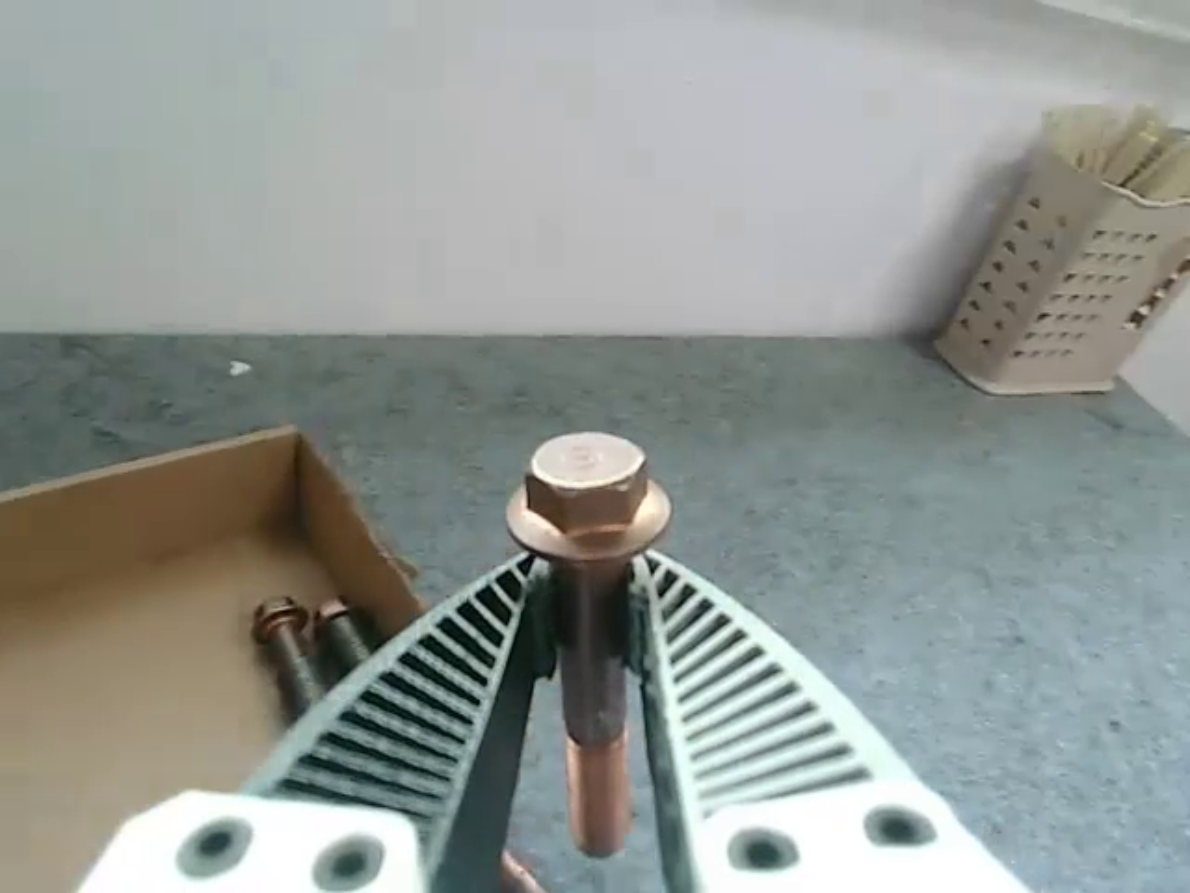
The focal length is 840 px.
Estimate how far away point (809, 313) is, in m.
0.612
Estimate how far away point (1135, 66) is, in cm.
56.6
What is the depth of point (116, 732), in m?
0.278
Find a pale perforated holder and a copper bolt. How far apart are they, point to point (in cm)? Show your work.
Pale perforated holder: at (1079, 252), depth ≈ 56.1 cm
Copper bolt: at (590, 501), depth ≈ 11.2 cm
Difference across the image ≈ 35.1 cm
Depth difference = 56.1 - 11.2 = 44.9 cm
Distance = √(difference across the image² + depth difference²) = √(35.1² + 44.9²) = 57.0 cm
